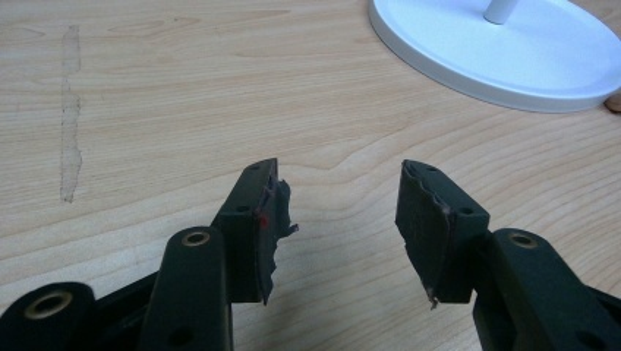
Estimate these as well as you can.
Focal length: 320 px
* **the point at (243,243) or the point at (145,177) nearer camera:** the point at (243,243)
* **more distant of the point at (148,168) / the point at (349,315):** the point at (148,168)
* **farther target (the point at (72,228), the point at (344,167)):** the point at (344,167)
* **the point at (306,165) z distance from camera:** 0.165 m
